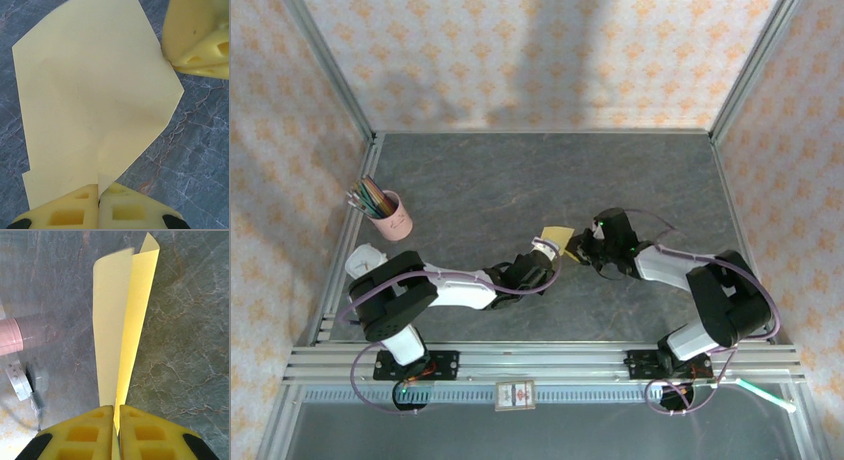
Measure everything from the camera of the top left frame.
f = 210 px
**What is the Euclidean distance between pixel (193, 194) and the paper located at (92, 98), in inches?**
3.3

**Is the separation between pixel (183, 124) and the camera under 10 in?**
Yes

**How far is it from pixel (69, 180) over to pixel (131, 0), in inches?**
5.9

